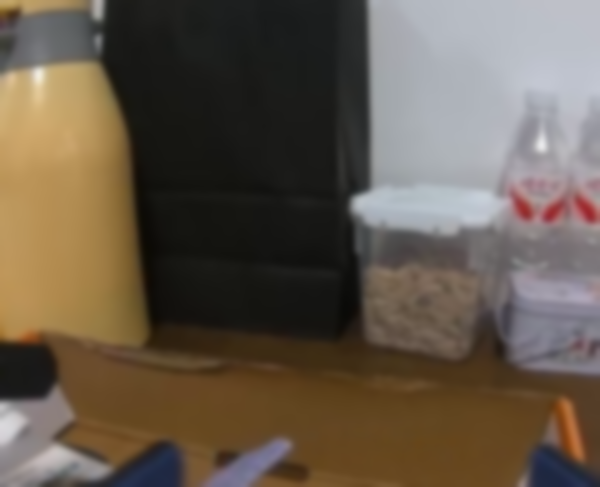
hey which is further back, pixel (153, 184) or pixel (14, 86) pixel (153, 184)
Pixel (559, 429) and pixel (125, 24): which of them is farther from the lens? pixel (125, 24)
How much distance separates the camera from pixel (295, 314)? about 49.7 cm
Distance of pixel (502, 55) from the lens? about 49.7 cm
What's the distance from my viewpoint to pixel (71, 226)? about 41.2 cm
